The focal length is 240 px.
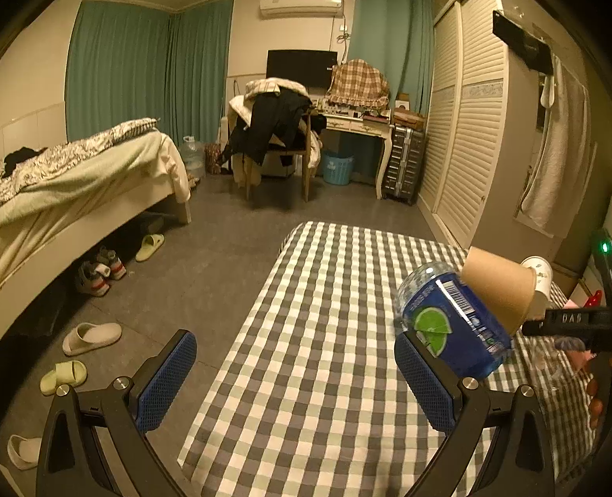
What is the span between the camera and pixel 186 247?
119.3 cm

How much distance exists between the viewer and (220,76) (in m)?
2.23

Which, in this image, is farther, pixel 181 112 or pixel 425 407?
pixel 181 112

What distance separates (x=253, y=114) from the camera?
4.069 ft

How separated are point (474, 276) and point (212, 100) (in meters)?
3.19

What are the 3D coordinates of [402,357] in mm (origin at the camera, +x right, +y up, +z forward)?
(46, -50, 98)

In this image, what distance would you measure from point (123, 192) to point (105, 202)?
0.11m

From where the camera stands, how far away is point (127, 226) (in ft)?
4.39

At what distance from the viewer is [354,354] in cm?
18.2

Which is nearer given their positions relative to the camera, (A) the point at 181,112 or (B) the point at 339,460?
(B) the point at 339,460

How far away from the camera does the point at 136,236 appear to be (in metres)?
1.24

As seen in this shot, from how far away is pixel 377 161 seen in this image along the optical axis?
7.291ft

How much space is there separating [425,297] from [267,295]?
0.488 ft

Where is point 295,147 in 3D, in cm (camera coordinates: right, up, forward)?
(-6.7, 71.4, 158.5)

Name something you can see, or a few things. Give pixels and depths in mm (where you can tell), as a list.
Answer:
- brown cup (499, 290): 175 mm
- bed (70, 183)

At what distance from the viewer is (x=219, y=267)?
107.9cm

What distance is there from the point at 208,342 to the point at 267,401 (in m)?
0.69

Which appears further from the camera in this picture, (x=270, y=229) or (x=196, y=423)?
(x=270, y=229)
